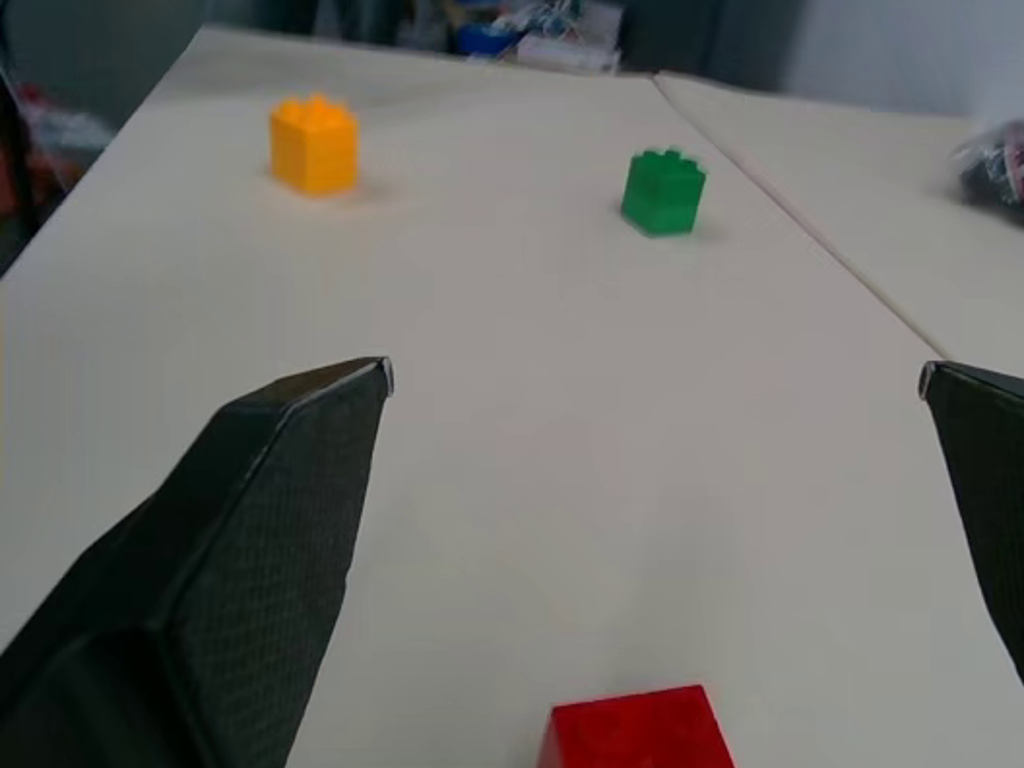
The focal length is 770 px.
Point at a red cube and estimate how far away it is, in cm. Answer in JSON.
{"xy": [639, 747], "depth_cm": 13.5}
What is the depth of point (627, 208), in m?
0.439
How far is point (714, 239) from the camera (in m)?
0.439
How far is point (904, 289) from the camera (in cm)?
42.8
